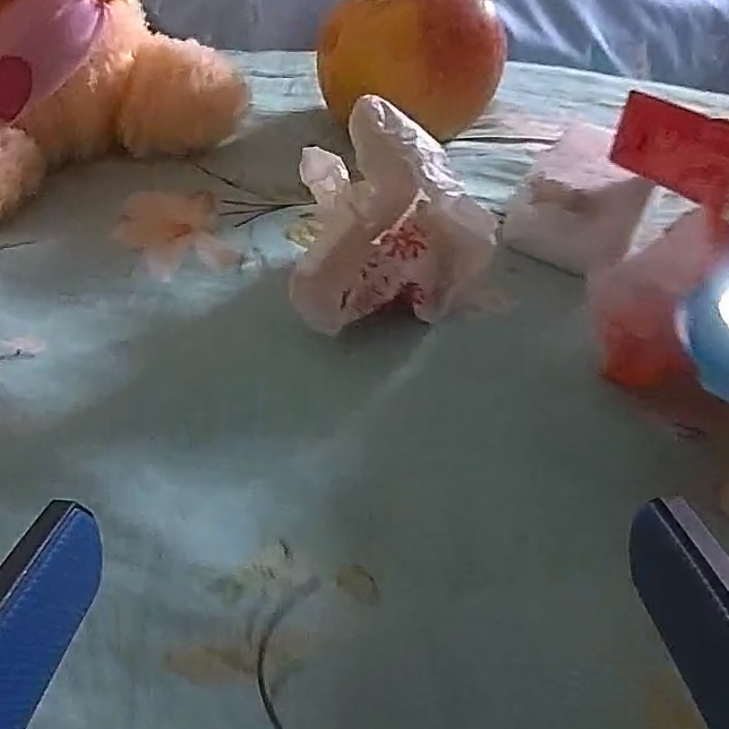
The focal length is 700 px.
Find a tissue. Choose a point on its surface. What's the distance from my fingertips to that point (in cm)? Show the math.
Where the fingertips would meet: at (366, 495), depth ≈ 13.1 cm
Tissue: at (403, 234), depth ≈ 23.1 cm
Forward = object depth - fingertip depth = 23.1 - 13.1 = 10.0 cm
Right of the fingertips ≈ 1.2 cm
Down from the fingertips ≈ -6.1 cm
Distance = √(forward² + right² + down²) = √(10.0² + 1.2² + (-6.1)²) = 11.8 cm
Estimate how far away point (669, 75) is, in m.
0.582
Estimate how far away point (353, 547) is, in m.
0.181
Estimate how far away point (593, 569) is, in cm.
17.4
